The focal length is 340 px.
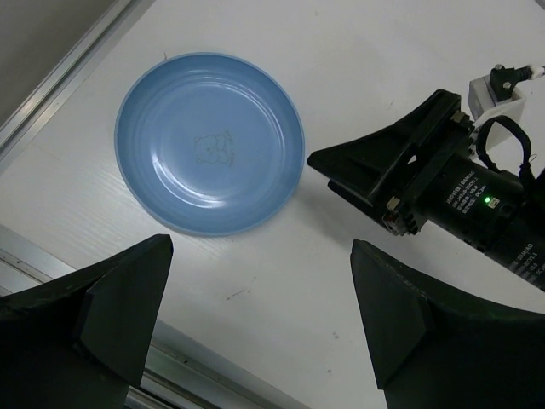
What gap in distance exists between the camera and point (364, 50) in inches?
17.32

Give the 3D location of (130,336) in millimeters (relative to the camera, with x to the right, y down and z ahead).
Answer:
(-47, 42, 109)

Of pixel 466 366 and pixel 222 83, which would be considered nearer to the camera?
pixel 466 366

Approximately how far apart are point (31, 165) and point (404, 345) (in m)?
0.375

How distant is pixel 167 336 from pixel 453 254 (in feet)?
1.202

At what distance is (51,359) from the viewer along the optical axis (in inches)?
2.79

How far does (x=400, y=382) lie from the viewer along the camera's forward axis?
9.1 centimetres

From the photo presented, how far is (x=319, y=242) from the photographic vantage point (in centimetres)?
39.3

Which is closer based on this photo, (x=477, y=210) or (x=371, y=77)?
(x=477, y=210)

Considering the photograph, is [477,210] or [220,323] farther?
[220,323]

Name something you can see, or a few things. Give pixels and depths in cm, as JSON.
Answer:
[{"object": "blue plate", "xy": [210, 153], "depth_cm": 36.9}]

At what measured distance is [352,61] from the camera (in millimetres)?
433

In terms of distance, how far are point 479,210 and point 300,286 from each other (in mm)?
207

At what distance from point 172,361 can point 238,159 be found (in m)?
0.226

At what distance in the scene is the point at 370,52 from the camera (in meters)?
0.442

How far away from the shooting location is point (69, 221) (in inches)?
13.09

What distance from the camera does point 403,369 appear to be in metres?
0.089

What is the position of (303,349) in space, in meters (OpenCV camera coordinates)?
(0.035, 0.160, 0.376)
